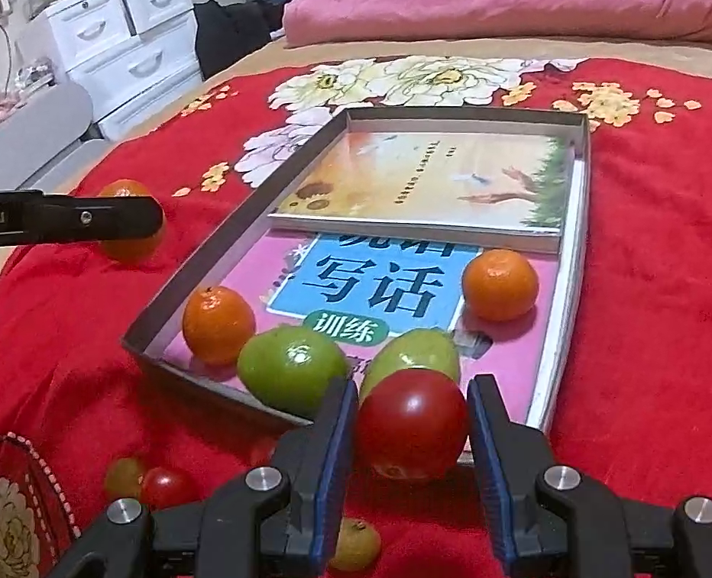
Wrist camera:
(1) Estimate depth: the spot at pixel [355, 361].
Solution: approximately 23.6 cm
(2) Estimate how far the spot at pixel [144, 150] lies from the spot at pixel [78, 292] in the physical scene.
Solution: approximately 25.2 cm
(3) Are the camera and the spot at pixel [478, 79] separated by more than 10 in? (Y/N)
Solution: Y
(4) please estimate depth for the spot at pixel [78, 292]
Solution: approximately 36.4 cm
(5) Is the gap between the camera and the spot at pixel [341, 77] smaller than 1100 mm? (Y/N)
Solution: Y
